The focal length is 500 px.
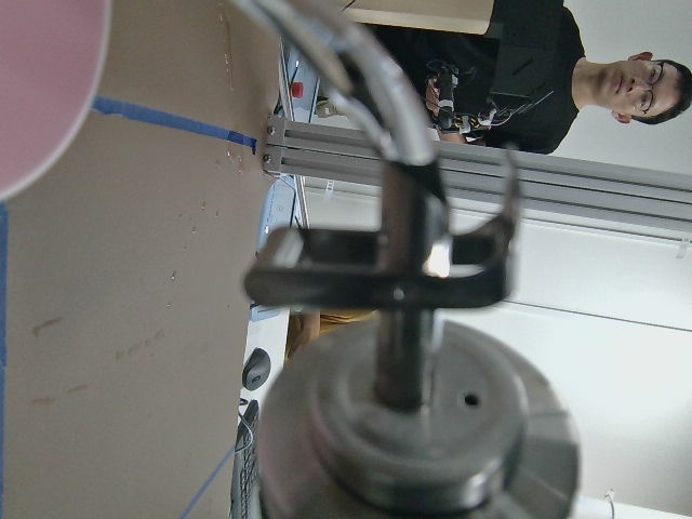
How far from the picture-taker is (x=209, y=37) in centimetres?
41.8

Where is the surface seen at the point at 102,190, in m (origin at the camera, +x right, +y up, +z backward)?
(-0.152, 0.041, -0.309)

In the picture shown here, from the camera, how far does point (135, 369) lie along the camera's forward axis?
15.13 inches

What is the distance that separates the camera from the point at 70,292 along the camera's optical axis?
0.968ft

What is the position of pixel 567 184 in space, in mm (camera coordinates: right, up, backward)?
(240, 80, -545)

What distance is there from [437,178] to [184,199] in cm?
32.9

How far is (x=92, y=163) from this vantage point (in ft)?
0.970

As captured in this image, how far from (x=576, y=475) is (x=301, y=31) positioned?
0.152 meters

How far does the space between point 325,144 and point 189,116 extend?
20.1cm

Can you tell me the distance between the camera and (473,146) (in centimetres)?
54.8

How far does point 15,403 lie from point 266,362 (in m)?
0.824

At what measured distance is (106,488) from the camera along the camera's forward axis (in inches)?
14.49

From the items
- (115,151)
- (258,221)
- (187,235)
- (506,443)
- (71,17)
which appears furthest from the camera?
(258,221)

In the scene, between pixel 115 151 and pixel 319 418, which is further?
pixel 115 151

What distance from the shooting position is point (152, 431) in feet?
1.413

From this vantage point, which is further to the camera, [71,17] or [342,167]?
[342,167]

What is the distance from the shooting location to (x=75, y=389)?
313 mm

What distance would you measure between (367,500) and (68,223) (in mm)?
235

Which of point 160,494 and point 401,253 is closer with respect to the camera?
point 401,253

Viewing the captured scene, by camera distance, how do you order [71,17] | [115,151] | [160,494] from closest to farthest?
[71,17], [115,151], [160,494]

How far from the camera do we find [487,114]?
48.33 inches

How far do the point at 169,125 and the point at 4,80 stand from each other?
27.5 centimetres

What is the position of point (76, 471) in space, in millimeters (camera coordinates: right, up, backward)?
(-178, -141, -328)
